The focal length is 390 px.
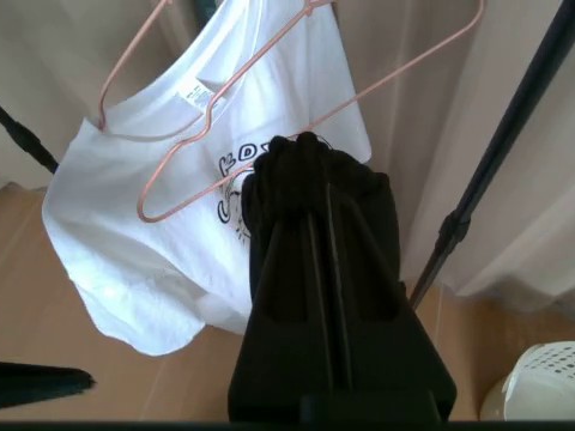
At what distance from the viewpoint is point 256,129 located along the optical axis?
52.9 cm

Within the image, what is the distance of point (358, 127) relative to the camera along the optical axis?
650 millimetres

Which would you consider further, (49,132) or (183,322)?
(49,132)

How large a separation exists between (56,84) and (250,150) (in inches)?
22.80

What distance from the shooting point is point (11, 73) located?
87.6 centimetres

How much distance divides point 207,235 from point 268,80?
0.22m

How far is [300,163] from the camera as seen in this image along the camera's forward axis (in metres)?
0.11

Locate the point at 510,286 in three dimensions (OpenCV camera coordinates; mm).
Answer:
(671, 214, 1167)

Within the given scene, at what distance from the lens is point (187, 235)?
519mm

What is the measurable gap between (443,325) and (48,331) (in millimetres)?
1368

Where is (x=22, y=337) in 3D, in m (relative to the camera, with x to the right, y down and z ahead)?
(-0.953, 0.437, 1.383)

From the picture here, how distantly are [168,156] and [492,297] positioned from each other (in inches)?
48.47

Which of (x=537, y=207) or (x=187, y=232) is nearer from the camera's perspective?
(x=187, y=232)

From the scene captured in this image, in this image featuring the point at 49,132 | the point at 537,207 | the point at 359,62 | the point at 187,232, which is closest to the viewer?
the point at 187,232

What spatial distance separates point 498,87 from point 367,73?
0.643 ft

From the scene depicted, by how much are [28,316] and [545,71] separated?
1685 millimetres

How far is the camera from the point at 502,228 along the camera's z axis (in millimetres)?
870

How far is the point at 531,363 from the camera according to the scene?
3.355ft

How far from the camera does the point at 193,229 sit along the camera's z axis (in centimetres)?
51.9

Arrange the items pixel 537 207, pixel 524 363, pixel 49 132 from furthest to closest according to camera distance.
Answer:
pixel 49 132 > pixel 524 363 > pixel 537 207

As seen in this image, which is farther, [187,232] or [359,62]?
[359,62]

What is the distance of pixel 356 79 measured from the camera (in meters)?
0.63

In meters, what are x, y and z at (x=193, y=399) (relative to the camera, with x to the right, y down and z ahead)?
(-0.297, 0.580, 1.224)
